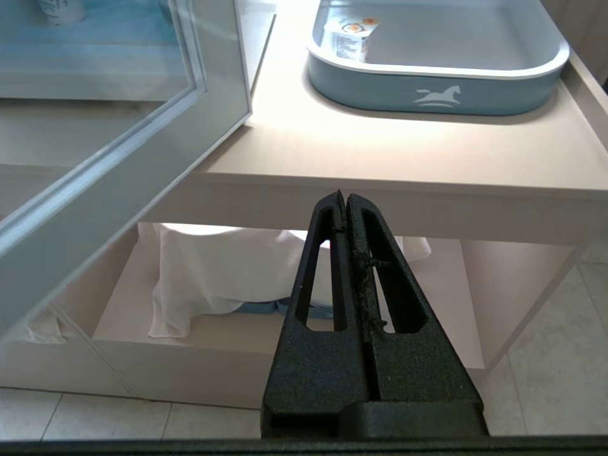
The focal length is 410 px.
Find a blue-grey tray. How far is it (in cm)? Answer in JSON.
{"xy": [437, 95], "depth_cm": 51.0}
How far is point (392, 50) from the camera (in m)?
0.637
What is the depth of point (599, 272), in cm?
141.9
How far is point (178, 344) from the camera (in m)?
0.869
